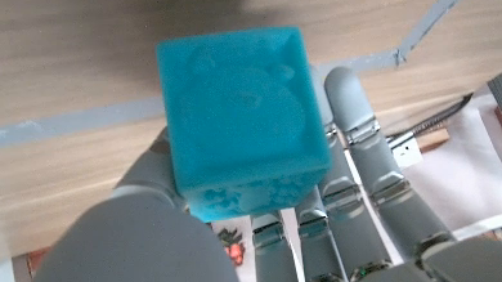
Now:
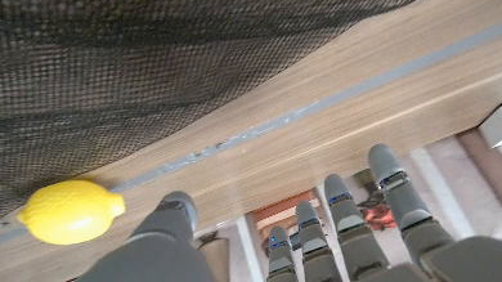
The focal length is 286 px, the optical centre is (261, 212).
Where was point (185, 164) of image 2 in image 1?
out of view
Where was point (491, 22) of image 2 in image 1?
[320, 57]
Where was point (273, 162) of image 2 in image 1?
[8, 203]
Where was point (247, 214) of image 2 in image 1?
[19, 257]
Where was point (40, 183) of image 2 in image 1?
out of view
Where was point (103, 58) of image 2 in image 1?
out of view
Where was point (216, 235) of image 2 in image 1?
out of view
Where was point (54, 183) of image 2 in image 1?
out of view
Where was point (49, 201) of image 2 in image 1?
out of view
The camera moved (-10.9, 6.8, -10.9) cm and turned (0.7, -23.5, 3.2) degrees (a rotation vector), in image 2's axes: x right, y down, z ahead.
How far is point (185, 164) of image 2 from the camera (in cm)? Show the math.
In image 1: out of view, so can't triangulate
Depth ~ 32.6 cm
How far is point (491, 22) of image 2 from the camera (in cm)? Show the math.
In image 1: (320, 57)
Lens distortion: small, but non-square pixels can throw off triangulation
Depth ~ 26.6 cm
